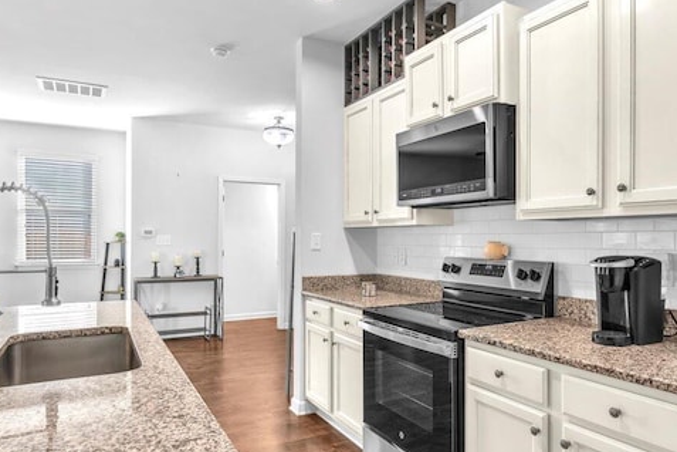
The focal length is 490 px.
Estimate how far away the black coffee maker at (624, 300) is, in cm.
171.0
